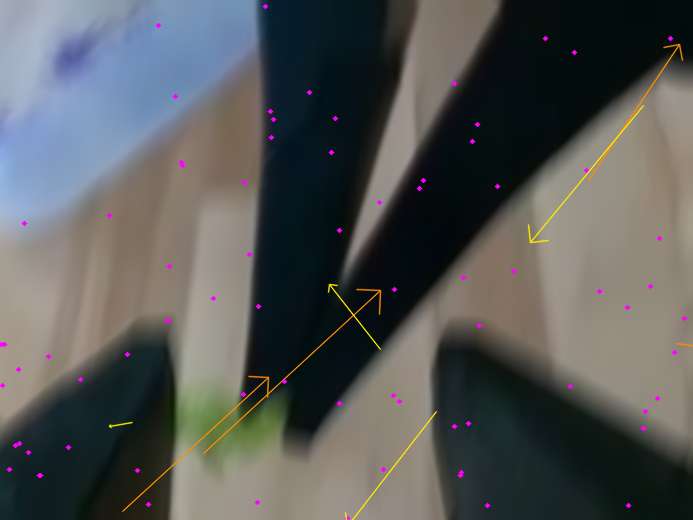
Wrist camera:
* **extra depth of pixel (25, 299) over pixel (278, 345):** 263 mm
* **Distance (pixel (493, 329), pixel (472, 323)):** 8 mm
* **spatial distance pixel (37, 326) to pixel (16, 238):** 47 mm
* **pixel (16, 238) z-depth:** 404 mm
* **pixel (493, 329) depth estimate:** 362 mm
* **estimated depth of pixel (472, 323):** 364 mm
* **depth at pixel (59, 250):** 399 mm
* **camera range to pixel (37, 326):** 378 mm
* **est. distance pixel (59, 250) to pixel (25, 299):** 25 mm
